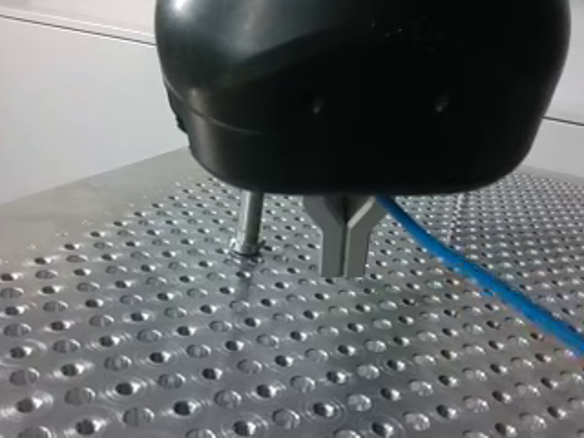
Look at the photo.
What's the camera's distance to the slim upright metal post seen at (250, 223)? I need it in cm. Around 28.9 centimetres.
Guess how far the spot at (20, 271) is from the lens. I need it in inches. 9.4 inches, roughly.
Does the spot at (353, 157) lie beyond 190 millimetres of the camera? no
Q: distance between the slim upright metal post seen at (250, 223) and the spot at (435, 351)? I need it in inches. It's about 4.5 inches.
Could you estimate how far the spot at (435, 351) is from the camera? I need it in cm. About 22.8 centimetres.
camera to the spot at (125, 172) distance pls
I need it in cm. Maybe 39.5 centimetres.
